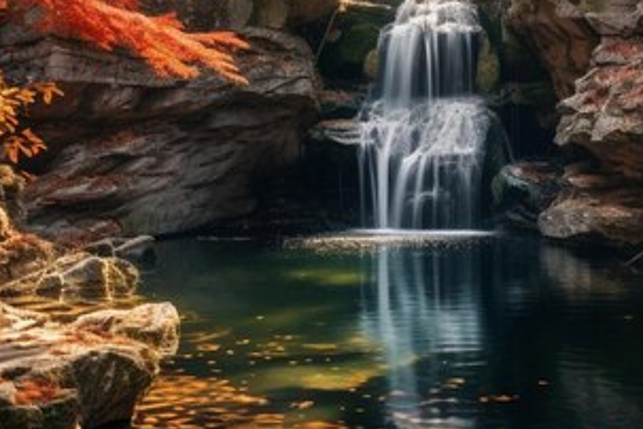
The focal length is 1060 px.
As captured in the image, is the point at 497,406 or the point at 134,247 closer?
the point at 497,406

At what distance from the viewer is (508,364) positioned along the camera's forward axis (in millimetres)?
13729

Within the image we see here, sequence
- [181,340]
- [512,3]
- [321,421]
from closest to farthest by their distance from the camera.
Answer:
1. [321,421]
2. [181,340]
3. [512,3]

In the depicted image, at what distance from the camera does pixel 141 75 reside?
27.4 m

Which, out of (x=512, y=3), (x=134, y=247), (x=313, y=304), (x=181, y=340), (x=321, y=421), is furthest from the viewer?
(x=512, y=3)

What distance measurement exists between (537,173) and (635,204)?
5120 millimetres

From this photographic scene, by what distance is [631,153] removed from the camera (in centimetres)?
2352

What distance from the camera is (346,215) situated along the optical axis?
3133cm

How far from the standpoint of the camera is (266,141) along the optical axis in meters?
30.0

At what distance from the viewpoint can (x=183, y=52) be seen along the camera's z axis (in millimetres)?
12675

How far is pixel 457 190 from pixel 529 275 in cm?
889

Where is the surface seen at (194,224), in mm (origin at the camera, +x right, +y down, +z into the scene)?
(-3436, 240, 29355)

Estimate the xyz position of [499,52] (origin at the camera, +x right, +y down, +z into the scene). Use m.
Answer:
(5.40, -4.91, 31.69)

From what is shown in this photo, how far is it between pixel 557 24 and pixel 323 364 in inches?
657

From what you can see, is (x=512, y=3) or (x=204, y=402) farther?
(x=512, y=3)

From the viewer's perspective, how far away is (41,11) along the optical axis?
26.9 metres

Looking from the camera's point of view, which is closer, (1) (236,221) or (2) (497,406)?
(2) (497,406)

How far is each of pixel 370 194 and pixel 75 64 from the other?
905cm

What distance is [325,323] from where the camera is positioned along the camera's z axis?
1662 cm

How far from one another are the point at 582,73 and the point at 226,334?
52.4 feet

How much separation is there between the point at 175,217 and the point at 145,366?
18447mm

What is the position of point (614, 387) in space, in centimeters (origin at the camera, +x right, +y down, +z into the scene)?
(342, 202, 1236)

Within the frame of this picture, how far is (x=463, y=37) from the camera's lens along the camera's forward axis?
31.8 m
